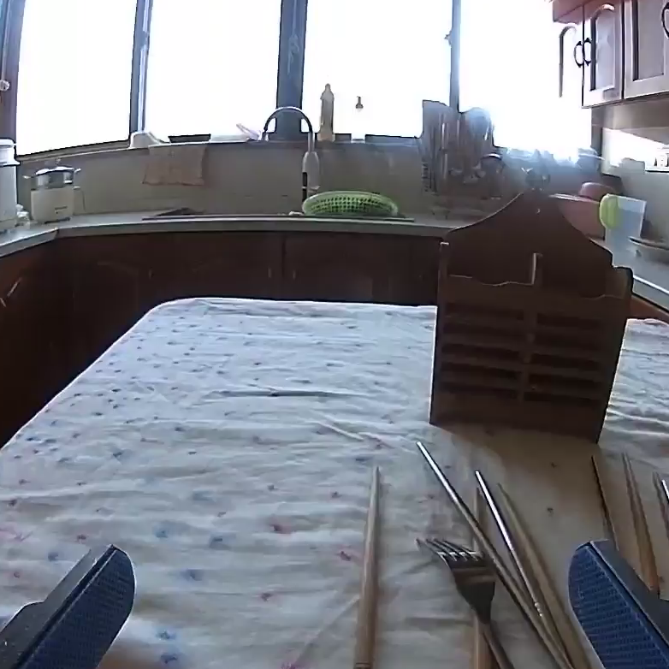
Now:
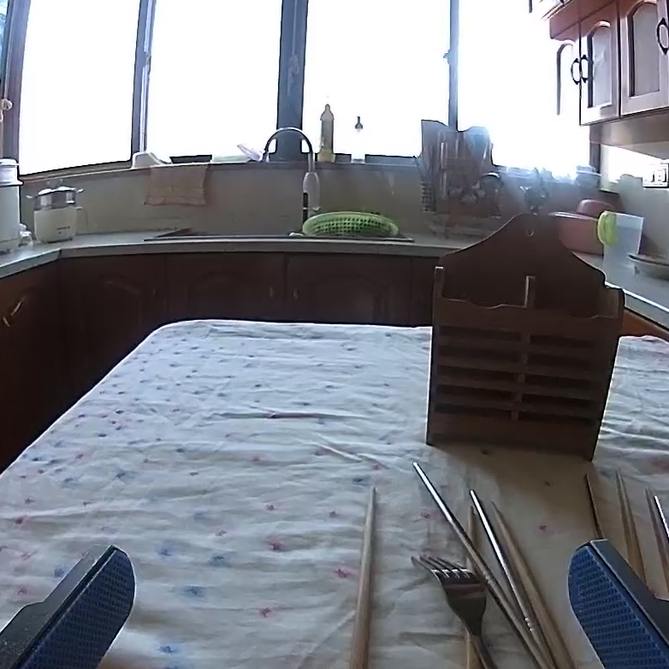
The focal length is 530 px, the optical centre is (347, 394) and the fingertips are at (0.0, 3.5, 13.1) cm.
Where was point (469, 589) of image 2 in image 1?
[476, 573]
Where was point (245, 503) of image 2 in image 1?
[246, 483]
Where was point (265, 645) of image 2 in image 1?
[267, 631]
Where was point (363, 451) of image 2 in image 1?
[365, 430]
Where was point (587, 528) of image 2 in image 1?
[594, 511]
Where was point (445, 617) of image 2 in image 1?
[452, 601]
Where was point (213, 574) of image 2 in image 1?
[212, 557]
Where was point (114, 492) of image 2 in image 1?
[110, 472]
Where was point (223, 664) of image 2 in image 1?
[224, 651]
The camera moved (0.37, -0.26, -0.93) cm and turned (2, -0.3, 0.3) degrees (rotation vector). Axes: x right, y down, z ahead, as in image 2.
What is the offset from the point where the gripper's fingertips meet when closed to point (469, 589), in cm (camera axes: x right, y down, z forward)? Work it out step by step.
Same point in image 1: (476, 573)
Lens distortion: large, but it mostly cancels out here
With the camera's turn undone = (476, 573) rotated by (-2, 0.3, -0.3) degrees = (482, 593)
Shift in x = 482 - 469 = 13 px
Pixels from centre = 482 - 347 = 135 px
Depth = (focal length * move right - pixels from centre * move ahead) / shift = (530 * 0.37 - 135 * (-0.93)) / 13 = (196.1 - (-125.55)) / 13 = 321.65 / 13 = 24.7 cm
Right of the camera ≈ 6.1 cm
Down from the camera ≈ 9.8 cm
From the fingertips = (right, down, depth) - fingertips = (6.1, 9.8, 24.7) - (0.0, 3.5, 13.1) = (6.1, 6.3, 11.6) cm
Between the fingers? no
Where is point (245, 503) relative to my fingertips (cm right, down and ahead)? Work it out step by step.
Same point in image 1: (246, 483)
Lens distortion: small
With the camera's turn undone = (246, 483) rotated by (-2, 0.3, -0.3) degrees = (249, 503)
Shift in x = 249 - 245 = 4 px, too small to triangulate
Depth by eye ≈ 32.6 cm
Right of the camera ≈ -6.4 cm
Down from the camera ≈ 6.9 cm
From the fingertips = (right, down, depth) - fingertips = (-6.4, 6.9, 32.6) - (0.0, 3.5, 13.1) = (-6.4, 3.4, 19.5) cm
Between the fingers? no
